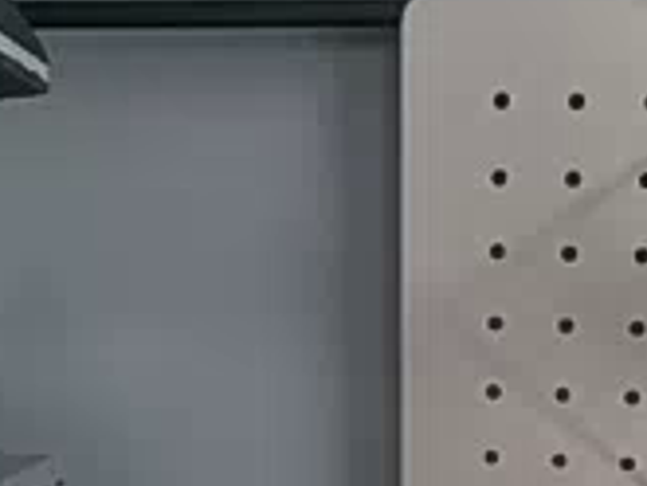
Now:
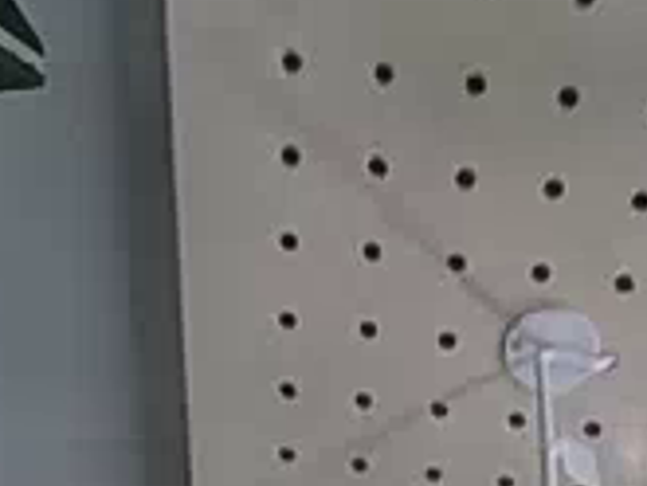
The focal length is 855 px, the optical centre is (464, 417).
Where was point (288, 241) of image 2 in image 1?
[490, 457]
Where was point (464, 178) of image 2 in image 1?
[631, 398]
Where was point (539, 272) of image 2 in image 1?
out of view
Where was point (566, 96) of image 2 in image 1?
out of view
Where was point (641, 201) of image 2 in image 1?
out of view
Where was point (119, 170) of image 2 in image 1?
[346, 412]
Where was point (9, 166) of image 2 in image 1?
[260, 416]
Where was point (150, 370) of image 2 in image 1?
out of view
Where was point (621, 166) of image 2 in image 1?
out of view
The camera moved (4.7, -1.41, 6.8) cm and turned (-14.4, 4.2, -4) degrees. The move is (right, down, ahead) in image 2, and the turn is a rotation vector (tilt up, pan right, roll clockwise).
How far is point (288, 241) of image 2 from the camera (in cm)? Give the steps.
In image 1: (490, 457)
Lens distortion: small
Without the rotation = (490, 457) rotated by (14.4, -4.2, 4) degrees = (432, 239)
Shift in x = 432 - 288 = 144 px
Pixels from centre = 432 - 464 = -32 px
Depth = (focal length * move right - pixels from centre * move ahead) / shift = (855 * 4.7 - (-32) * 6.8) / 144 = (4018.5 - (-217.6)) / 144 = 4236.1 / 144 = 29.4 cm
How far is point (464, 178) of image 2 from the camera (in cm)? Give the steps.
In image 1: (631, 398)
Lens distortion: small
Without the rotation = (631, 398) rotated by (14.4, -4.2, 4) degrees = (580, 189)
Shift in x = 580 - 464 = 116 px
Pixels from centre = 580 - 464 = 116 px
Depth = (focal length * move right - pixels from centre * move ahead) / shift = (855 * 4.7 - 116 * 6.8) / 116 = (4018.5 - 788.8) / 116 = 3229.7 / 116 = 27.8 cm
